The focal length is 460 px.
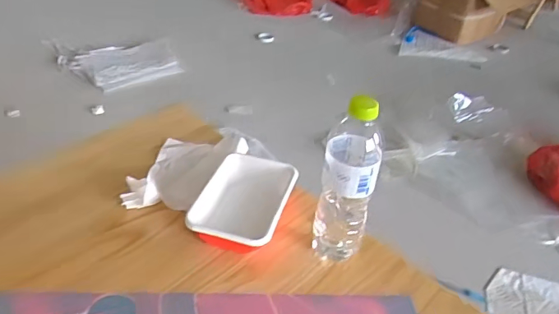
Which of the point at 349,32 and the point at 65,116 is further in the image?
the point at 349,32

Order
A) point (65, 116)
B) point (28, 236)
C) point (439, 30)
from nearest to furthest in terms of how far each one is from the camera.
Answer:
point (28, 236) < point (65, 116) < point (439, 30)

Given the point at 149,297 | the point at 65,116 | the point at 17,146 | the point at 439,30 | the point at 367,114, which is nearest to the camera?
the point at 367,114

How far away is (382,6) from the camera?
7.684 ft

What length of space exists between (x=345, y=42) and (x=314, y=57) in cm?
19.3

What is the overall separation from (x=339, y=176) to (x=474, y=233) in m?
0.99

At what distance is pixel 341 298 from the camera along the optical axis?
1.858 ft

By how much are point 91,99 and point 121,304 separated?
4.369 feet

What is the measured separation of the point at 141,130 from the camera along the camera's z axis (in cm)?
79.5

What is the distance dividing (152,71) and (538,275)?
4.930ft

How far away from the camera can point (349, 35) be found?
7.336 feet

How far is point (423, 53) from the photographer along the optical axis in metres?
1.98

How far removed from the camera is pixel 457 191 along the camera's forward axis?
136.4 centimetres

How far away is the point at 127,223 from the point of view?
0.65m

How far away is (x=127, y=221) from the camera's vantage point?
25.68 inches

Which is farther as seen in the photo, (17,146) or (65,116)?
(65,116)

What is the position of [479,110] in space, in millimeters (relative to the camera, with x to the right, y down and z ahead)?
(670, -155, 1552)

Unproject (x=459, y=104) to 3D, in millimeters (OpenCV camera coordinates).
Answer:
(599, -173, 1539)

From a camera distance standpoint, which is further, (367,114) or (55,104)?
(55,104)

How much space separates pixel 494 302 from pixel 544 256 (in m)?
0.21

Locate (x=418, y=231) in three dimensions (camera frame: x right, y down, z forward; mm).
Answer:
(461, 246, 1536)

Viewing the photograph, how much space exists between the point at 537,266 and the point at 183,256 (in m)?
1.04

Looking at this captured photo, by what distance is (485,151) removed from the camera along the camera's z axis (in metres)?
1.43
